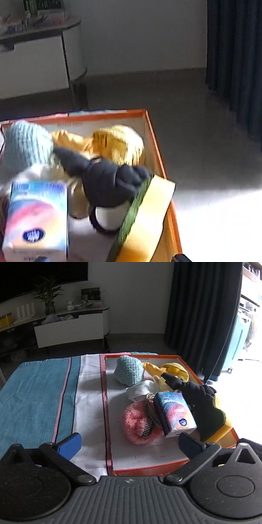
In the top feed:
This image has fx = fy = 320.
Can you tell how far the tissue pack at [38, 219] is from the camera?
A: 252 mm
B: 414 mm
A
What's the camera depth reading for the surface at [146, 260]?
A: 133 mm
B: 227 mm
B
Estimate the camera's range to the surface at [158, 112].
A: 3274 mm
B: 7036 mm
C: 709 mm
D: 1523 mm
D
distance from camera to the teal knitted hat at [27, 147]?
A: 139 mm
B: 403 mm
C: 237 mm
B
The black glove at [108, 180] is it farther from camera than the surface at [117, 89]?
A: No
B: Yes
A
